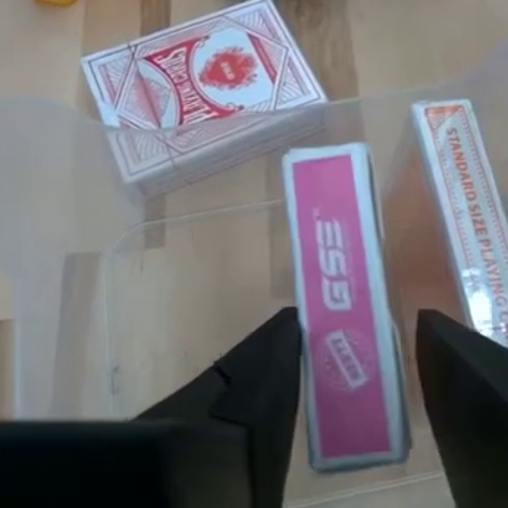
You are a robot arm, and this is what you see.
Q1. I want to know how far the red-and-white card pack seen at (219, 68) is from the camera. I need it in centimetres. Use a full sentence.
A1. The distance between the lens and the red-and-white card pack seen at (219, 68) is 20.7 centimetres.

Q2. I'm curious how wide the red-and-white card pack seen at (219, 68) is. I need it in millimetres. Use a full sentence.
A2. Width-wise, the red-and-white card pack seen at (219, 68) comes in at 84 millimetres.

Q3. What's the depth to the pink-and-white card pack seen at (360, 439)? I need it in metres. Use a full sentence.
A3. The pink-and-white card pack seen at (360, 439) lies at roughly 0.093 metres from the camera.

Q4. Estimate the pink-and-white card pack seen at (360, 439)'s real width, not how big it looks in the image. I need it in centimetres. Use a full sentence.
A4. The width across the pink-and-white card pack seen at (360, 439) works out to 1.8 centimetres.

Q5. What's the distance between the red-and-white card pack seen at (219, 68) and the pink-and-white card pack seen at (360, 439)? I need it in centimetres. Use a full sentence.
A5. The estimated distance from the pink-and-white card pack seen at (360, 439) to the red-and-white card pack seen at (219, 68) is 16.9 centimetres.

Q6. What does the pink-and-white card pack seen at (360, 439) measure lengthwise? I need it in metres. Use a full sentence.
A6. The estimated length of the pink-and-white card pack seen at (360, 439) is 0.068 metres.

